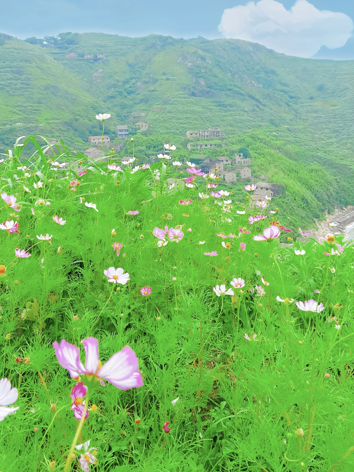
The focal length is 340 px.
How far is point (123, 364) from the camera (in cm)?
26.2
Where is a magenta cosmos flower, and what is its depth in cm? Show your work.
Location: (92, 367)
Opposite edges: (54, 348), (140, 376)
Apparent size = √((140 − 54)² + (376 − 348)²) = 90 px
Physical size ≈ 7.0 cm
Depth = focal length × physical size / apparent size = 340 × 7.0 / 90 = 26.4 cm
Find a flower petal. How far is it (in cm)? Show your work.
Location: (121, 370)
Opposite edges: (104, 363), (142, 379)
Apparent size = √((142 − 104)² + (379 − 363)²) = 41 px
Physical size ≈ 3.1 cm
Depth = focal length × physical size / apparent size = 340 × 3.1 / 41 = 25.7 cm
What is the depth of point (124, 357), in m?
0.265
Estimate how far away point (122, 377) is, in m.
0.256
